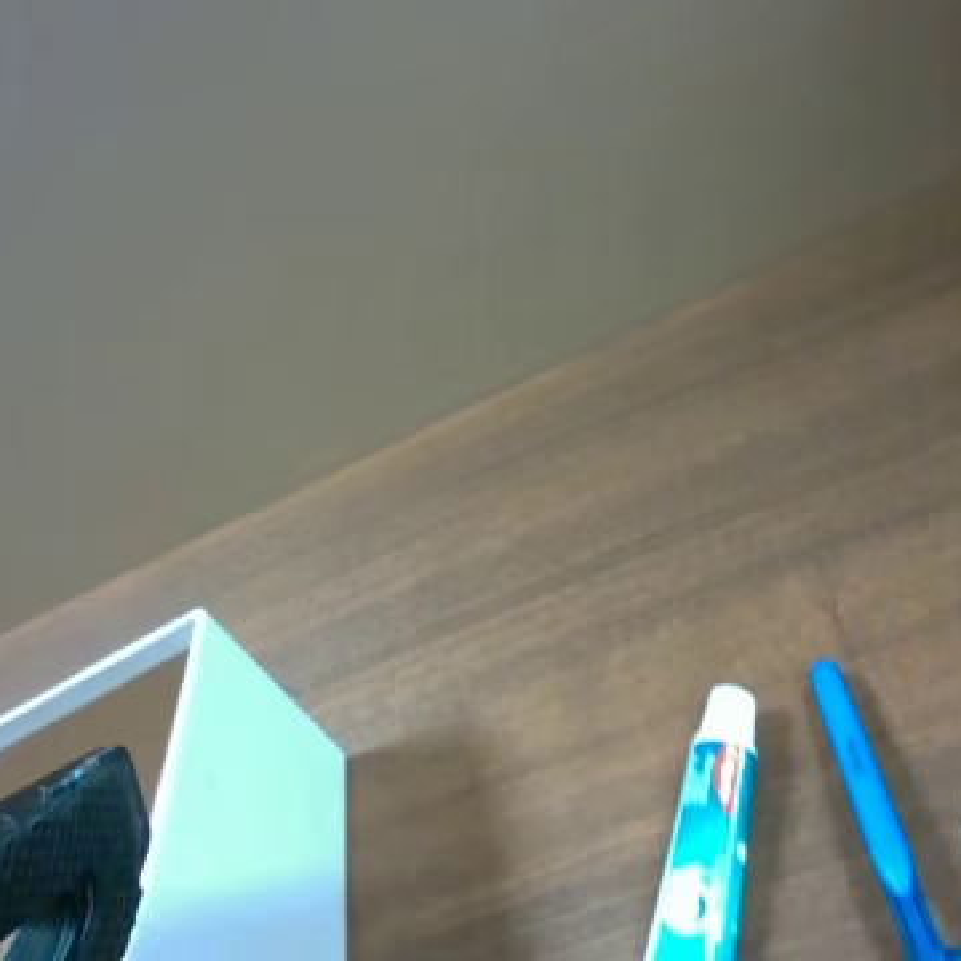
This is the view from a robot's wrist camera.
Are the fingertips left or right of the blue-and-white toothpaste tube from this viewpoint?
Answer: Left
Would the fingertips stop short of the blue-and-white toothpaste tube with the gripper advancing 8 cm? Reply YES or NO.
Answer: YES
